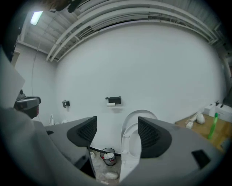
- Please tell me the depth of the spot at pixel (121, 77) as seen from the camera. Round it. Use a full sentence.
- The distance from the camera to the spot at pixel (121, 77) is 74 centimetres.
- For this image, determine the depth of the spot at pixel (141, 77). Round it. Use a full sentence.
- The spot at pixel (141, 77) sits 67 centimetres from the camera.
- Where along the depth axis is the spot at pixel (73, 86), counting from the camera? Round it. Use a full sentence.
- In camera coordinates, the spot at pixel (73, 86) has a depth of 102 centimetres.
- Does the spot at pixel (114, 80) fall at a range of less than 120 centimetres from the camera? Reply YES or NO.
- YES
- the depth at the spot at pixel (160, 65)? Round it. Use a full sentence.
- The z-distance from the camera to the spot at pixel (160, 65) is 59 centimetres.
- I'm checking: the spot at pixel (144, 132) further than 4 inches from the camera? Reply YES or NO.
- NO
